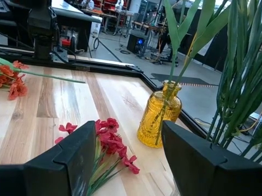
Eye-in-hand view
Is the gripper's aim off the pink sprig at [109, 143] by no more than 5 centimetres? no
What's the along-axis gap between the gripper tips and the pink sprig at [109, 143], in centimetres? 13.9 centimetres
